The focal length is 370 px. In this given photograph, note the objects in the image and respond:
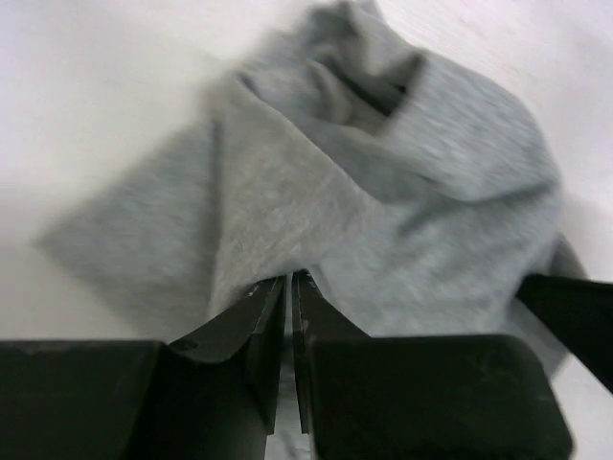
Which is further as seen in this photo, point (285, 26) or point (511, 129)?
point (285, 26)

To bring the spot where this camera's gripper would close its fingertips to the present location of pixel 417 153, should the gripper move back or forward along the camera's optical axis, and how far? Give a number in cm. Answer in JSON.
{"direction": "back", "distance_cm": 3.0}

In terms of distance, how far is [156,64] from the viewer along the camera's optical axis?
0.497ft

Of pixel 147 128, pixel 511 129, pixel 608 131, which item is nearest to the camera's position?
pixel 511 129

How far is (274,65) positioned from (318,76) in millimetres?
21

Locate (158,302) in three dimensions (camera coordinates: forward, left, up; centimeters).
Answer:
(15.0, 5.7, -2.7)

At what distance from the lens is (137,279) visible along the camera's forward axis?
0.482 feet

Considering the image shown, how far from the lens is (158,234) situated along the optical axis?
0.481ft

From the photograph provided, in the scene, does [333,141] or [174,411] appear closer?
[174,411]

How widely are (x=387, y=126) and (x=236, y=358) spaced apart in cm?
8.3

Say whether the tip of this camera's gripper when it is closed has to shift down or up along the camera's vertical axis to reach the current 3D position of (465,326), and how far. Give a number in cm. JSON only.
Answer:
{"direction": "down", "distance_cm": 2.7}

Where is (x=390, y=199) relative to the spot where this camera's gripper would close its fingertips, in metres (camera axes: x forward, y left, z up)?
(0.023, -0.047, 0.033)

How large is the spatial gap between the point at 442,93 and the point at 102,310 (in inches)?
5.80

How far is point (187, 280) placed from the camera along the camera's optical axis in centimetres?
15.0

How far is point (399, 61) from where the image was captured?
0.128m

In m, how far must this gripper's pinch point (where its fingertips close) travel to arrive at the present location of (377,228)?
0.049

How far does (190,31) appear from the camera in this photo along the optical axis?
15.5cm

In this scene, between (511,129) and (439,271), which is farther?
(439,271)

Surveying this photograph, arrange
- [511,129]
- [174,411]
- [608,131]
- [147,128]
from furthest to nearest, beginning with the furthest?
[608,131]
[147,128]
[511,129]
[174,411]

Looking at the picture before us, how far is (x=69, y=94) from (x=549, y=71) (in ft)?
0.843

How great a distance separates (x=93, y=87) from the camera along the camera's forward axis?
14.4cm

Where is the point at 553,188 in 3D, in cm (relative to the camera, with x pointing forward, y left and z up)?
(14.8, -10.2, 1.9)

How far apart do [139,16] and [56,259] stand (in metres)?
0.102

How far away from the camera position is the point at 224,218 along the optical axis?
0.147 metres

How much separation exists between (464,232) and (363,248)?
0.153 feet

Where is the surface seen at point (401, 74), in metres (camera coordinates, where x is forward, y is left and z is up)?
(0.129, -0.036, 0.056)

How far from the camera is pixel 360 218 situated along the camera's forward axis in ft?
0.542
